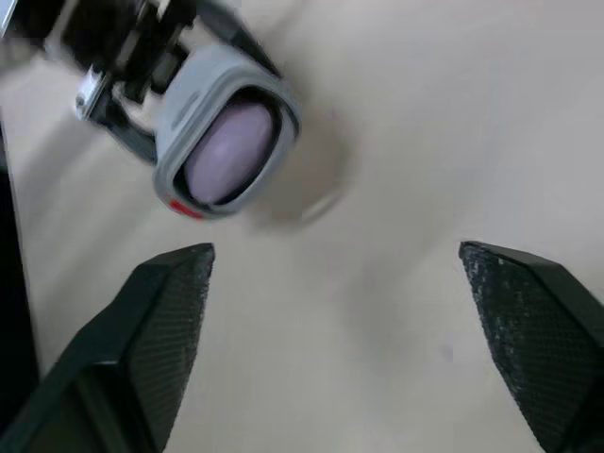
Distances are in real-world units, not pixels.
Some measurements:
What is the Euclidean distance between point column 361, row 165 and point column 181, row 143? 3.7 in
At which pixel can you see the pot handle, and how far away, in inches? No pot handle in view, so I can't say.
Give me the depth of point column 293, row 110. 6.2 in
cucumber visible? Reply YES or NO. NO
What's the distance from my viewpoint to the case? 5.6 in
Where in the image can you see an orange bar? I can't answer that: there isn't an orange bar in the photo.
